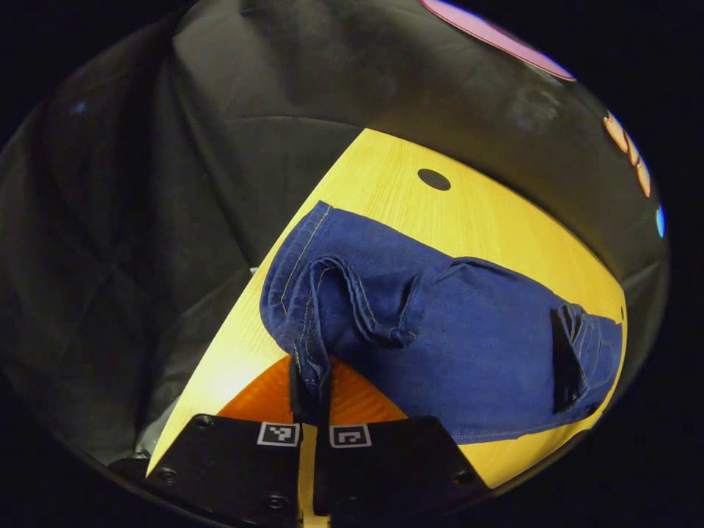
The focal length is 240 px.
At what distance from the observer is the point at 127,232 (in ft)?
0.88

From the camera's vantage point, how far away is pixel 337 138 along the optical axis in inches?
15.70

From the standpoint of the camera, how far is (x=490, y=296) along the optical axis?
20.4cm

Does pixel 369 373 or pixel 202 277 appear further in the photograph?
pixel 202 277

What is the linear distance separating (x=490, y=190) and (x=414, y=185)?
18.7cm

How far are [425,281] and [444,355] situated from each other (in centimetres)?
7.1

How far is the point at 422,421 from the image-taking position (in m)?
0.07

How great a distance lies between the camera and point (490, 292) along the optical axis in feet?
0.68

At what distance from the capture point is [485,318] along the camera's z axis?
189 mm

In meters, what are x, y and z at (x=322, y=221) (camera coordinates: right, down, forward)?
(-0.026, -0.044, 0.209)

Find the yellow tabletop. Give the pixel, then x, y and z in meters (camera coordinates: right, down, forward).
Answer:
(493, 220), at (0.221, -0.075, 0.308)

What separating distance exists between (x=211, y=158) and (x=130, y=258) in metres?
0.29

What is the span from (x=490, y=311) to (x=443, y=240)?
10.5 centimetres

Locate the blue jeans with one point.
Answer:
(435, 337)

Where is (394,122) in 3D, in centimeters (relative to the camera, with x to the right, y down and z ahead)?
(8.7, -28.8, 34.7)

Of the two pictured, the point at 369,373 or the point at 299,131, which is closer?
the point at 369,373

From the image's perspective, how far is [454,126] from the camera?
12.25 inches

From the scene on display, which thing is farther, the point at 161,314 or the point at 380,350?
the point at 161,314

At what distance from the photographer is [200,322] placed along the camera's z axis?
1.856 ft
